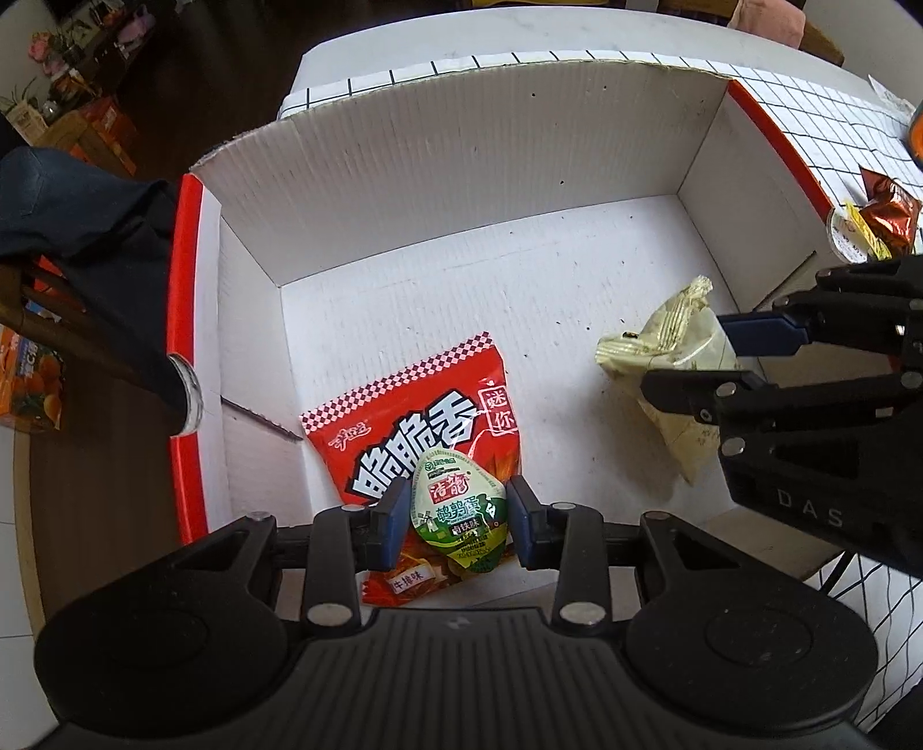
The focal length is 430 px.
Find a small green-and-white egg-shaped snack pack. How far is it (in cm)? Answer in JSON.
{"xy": [460, 522], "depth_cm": 13.9}
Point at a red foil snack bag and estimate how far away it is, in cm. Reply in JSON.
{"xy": [424, 427], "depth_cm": 18.4}
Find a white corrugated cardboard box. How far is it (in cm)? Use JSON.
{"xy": [461, 168], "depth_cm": 19.9}
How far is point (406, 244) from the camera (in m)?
0.24
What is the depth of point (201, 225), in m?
0.15
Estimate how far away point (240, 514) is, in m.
0.13
